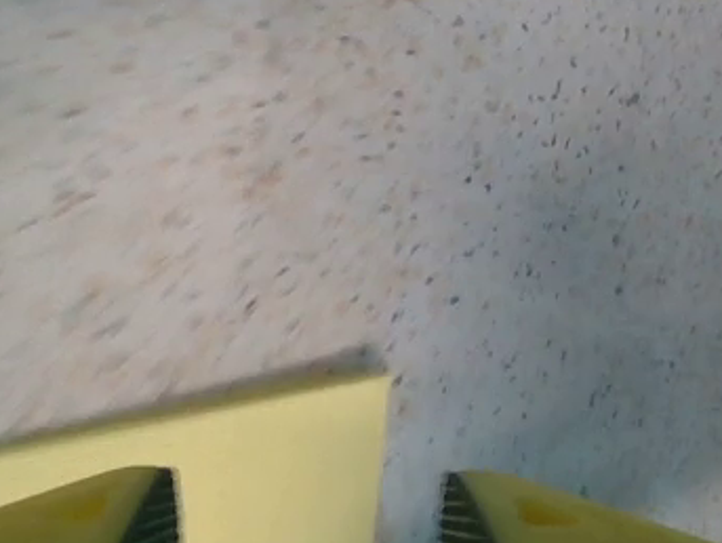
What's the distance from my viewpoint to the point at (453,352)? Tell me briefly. 0.226 metres, roughly.
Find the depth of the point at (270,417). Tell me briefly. The depth is 0.189 metres.
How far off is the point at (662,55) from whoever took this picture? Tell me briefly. Close to 0.264 metres.
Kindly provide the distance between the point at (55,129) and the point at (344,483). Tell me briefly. Roughly 0.114 metres.
